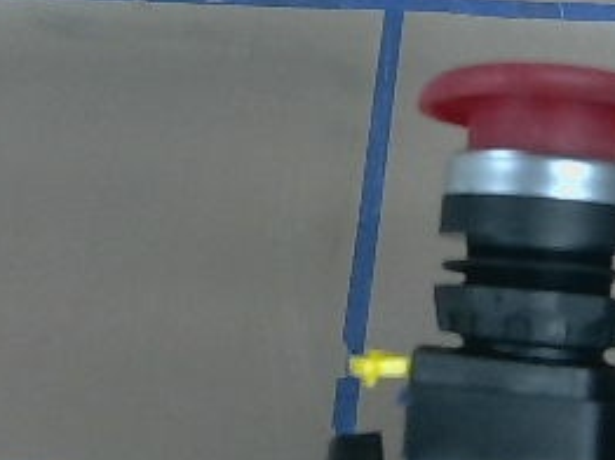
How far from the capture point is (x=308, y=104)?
534 mm

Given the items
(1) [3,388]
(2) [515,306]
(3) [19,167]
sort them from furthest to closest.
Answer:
(3) [19,167], (1) [3,388], (2) [515,306]

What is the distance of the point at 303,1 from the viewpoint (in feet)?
1.822

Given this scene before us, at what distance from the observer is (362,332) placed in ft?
1.611

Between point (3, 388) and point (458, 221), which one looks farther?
point (3, 388)

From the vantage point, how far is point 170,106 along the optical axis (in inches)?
21.51

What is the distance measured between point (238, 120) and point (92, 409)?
0.148 metres

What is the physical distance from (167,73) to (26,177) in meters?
0.084

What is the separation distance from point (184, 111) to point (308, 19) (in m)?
0.078

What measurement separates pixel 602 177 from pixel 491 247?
1.7cm

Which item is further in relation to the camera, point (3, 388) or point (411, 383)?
point (3, 388)

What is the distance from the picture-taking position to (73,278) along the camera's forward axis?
20.60 inches

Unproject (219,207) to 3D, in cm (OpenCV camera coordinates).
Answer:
(-4.1, -1.1, 52.3)

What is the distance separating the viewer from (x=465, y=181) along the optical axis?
0.477 feet

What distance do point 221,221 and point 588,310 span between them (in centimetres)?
39.1

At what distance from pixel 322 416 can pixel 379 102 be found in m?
0.152

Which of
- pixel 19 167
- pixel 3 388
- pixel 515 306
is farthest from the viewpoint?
pixel 19 167

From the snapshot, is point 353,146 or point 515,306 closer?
point 515,306

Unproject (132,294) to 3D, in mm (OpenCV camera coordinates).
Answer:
(-79, 29, 516)

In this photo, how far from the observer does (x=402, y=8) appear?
54.4 centimetres

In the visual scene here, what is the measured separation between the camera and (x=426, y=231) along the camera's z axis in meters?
0.502

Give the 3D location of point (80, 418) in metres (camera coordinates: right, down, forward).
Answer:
(-0.097, 0.081, 0.500)

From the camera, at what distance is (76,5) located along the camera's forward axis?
57.6 cm
